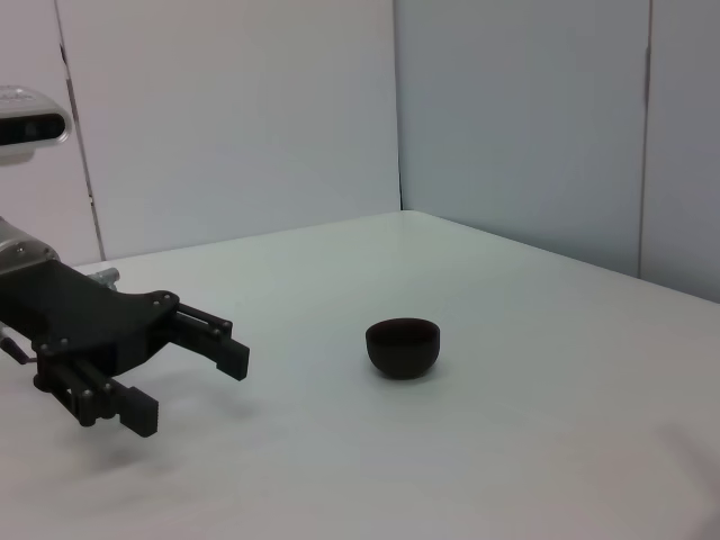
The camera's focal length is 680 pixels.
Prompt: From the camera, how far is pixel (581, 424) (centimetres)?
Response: 39.4

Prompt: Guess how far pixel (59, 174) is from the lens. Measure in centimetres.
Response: 76.1

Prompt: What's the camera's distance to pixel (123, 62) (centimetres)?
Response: 76.2

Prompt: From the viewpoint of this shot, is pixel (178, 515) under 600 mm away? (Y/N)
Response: Y.

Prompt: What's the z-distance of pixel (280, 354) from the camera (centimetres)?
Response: 51.2

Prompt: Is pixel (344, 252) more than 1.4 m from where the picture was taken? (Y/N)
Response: N.

